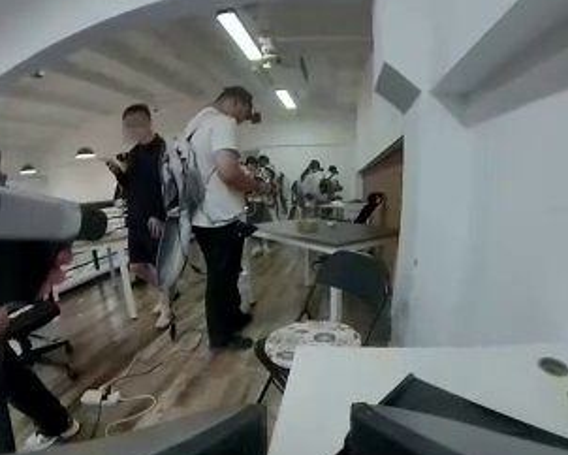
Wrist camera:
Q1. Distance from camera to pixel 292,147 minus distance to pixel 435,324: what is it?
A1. 381 centimeters

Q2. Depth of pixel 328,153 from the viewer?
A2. 486 centimeters

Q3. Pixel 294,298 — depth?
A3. 280 centimeters

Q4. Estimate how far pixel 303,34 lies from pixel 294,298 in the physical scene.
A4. 292 centimeters

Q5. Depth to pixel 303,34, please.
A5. 299 centimeters

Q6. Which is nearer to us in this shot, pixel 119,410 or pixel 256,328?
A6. Pixel 119,410

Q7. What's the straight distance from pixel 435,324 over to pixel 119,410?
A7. 167 centimeters

